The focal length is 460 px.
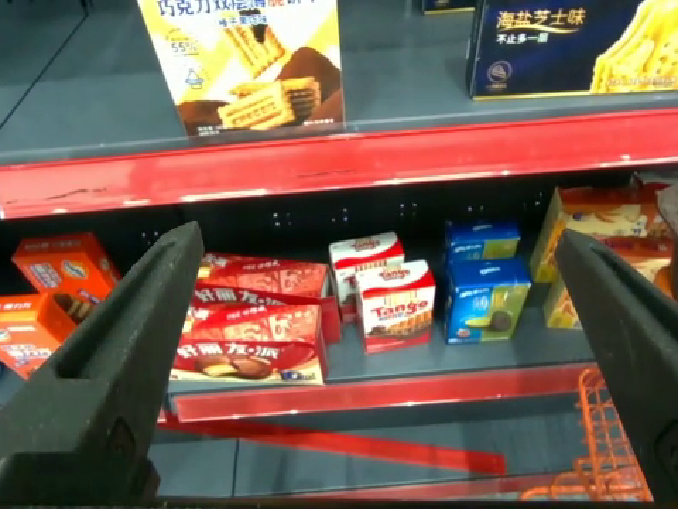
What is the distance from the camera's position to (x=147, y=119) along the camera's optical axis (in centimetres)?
36.2

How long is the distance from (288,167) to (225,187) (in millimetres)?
49

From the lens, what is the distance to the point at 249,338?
22.14 inches

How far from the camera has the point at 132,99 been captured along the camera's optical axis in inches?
15.19

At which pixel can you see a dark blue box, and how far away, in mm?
(578, 41), 314 mm

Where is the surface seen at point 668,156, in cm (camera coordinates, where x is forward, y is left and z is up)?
(34.5, -25.2, 7.5)

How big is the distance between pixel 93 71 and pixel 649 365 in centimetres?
48.2

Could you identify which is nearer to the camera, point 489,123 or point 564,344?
point 489,123

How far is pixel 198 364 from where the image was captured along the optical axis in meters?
0.605

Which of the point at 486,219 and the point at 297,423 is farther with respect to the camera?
the point at 297,423

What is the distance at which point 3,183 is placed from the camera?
34.7 centimetres

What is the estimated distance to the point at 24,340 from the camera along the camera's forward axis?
1.864 ft

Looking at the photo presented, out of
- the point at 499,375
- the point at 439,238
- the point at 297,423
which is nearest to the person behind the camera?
the point at 499,375

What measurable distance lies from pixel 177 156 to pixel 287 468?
0.782 meters

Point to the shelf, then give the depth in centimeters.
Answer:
(322,161), 33.4 centimeters

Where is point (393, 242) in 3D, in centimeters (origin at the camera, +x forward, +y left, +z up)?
(61.8, -7.5, 1.5)

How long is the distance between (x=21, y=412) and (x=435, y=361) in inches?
24.10

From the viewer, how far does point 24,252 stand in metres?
0.601

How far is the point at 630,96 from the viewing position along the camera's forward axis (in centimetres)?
34.1

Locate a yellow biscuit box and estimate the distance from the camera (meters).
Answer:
(239, 57), 0.285 meters
